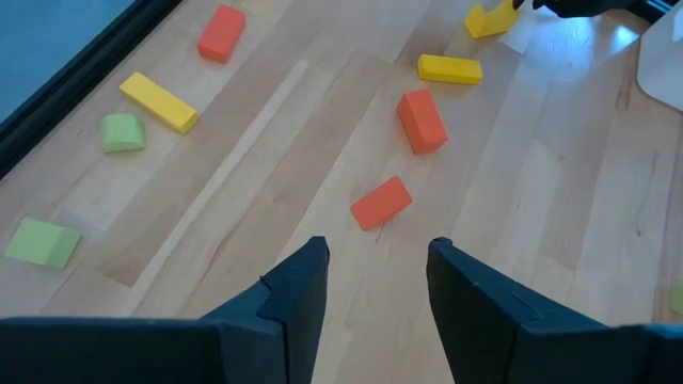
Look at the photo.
Question: When shrinking the frame from the right edge only, which survives the crop longest, the light green block at [44, 241] or the yellow block at [164, 106]?
Answer: the light green block

Question: With x counting up from the image's left edge, would assigning the light green block at [44, 241]'s x to the yellow block at [164, 106] by mistake give an x that is too small or too large?
Answer: too small

